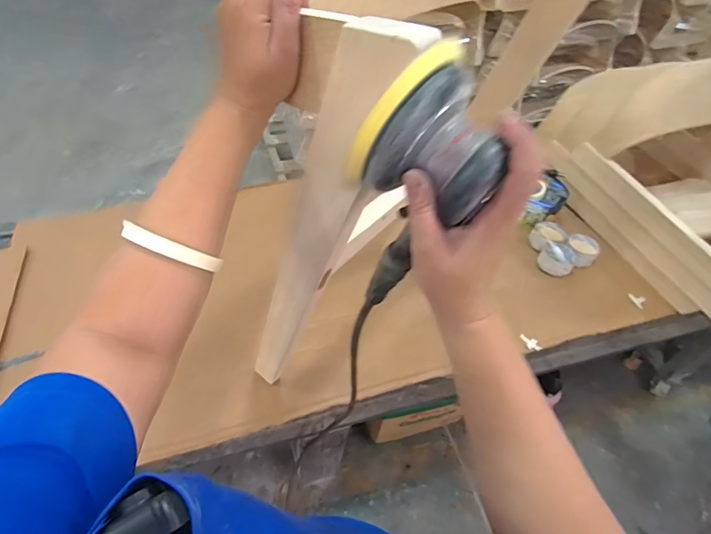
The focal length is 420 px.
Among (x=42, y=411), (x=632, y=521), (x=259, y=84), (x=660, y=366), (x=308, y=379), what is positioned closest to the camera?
(x=42, y=411)

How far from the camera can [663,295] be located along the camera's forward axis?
1160 mm

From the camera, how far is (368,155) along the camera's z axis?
274 millimetres

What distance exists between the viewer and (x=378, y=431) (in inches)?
54.25

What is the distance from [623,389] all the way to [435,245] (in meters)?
1.791

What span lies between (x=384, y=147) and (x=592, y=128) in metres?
1.281

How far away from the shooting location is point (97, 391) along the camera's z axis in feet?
0.863

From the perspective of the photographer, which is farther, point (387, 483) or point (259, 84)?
point (387, 483)

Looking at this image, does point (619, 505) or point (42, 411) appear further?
point (619, 505)

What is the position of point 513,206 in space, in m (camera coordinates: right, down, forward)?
(0.099, -0.038, 0.274)

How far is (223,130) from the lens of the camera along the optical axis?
324 millimetres

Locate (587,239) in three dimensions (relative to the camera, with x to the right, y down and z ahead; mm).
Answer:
(603, -72, 1160)

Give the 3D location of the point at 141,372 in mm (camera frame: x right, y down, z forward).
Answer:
(-170, 84, 313)

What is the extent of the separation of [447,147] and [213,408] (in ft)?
2.281

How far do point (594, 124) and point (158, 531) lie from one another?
1.466m

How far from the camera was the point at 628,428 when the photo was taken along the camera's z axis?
5.282 feet

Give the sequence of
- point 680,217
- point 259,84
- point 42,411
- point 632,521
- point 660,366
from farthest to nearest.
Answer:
point 660,366 > point 632,521 > point 680,217 > point 259,84 > point 42,411

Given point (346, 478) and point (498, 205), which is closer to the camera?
point (498, 205)

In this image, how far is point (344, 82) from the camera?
0.991ft

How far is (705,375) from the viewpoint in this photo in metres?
1.739

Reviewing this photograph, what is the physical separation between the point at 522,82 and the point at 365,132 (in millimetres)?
540

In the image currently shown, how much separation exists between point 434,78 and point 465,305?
0.152 meters

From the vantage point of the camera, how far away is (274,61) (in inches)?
12.22
